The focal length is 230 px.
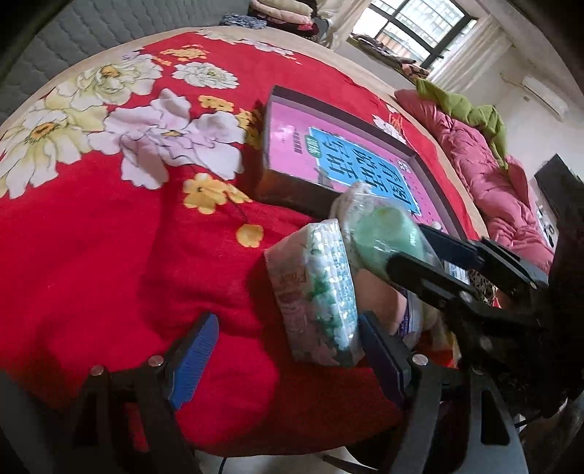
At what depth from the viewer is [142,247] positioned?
0.114 meters

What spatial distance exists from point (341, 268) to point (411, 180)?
1.040 ft

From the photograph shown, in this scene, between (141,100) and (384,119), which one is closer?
(141,100)

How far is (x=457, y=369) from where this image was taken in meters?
0.063

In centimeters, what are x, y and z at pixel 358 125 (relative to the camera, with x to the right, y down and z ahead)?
(11.7, -21.9, 32.0)

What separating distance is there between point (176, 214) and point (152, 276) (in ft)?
0.126

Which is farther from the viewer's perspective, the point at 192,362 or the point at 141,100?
the point at 141,100

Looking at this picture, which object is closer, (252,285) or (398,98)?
(252,285)

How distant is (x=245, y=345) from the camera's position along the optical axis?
0.119 metres

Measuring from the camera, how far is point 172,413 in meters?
0.049

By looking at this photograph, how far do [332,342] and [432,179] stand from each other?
368 mm

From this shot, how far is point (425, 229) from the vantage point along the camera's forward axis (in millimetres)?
139

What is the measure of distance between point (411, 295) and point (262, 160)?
0.487 ft

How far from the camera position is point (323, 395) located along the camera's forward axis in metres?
0.123

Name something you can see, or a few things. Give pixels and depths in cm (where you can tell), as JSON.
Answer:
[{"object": "pink quilt", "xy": [492, 183]}, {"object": "red floral blanket", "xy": [108, 226], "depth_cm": 10.6}]

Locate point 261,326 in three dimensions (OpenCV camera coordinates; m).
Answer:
(-0.017, 0.042, 0.127)

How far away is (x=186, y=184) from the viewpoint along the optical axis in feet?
0.392

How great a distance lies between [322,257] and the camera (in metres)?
0.110
